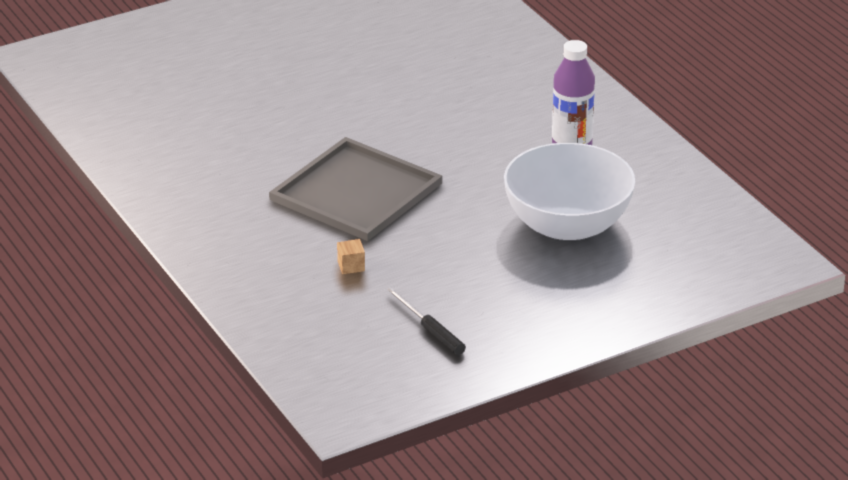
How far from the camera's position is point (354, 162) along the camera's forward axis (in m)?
3.54

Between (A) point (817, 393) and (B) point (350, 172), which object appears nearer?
(B) point (350, 172)

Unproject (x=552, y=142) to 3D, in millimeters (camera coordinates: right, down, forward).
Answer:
(171, -130, 3567)

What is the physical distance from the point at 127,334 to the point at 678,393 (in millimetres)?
948

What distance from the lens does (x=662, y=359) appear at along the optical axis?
14.891 feet

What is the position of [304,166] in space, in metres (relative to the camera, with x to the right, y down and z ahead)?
(-0.157, -0.096, 3.512)

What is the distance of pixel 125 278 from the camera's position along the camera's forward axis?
4.73 metres

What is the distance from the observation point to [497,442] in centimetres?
435.9

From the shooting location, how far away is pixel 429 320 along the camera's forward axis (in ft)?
10.59

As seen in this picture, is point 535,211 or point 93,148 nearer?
point 535,211

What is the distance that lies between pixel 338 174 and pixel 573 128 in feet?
1.03

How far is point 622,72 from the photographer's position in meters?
5.30

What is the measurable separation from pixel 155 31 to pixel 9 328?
97.1cm

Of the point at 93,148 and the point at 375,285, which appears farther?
the point at 93,148

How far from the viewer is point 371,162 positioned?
3.54 metres

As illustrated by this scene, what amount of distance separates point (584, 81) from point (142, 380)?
129.0cm

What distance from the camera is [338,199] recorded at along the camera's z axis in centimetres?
346.5
